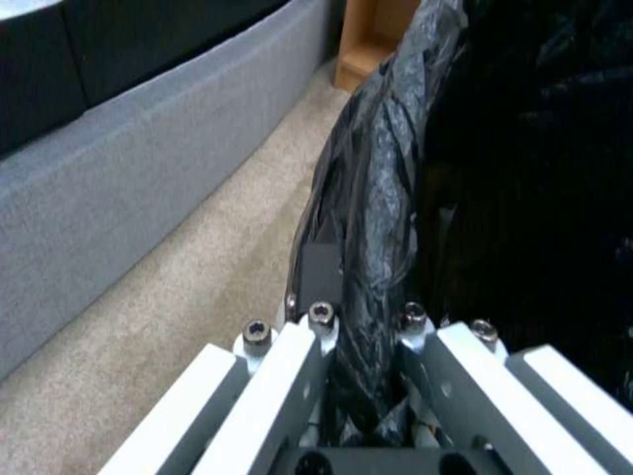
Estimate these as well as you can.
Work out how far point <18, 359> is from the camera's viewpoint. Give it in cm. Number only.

37

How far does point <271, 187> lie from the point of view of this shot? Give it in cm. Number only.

67

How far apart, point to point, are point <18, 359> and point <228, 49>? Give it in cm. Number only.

44

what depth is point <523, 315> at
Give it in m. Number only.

0.25

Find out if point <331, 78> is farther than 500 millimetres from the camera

Yes.

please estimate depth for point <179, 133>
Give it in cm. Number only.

48

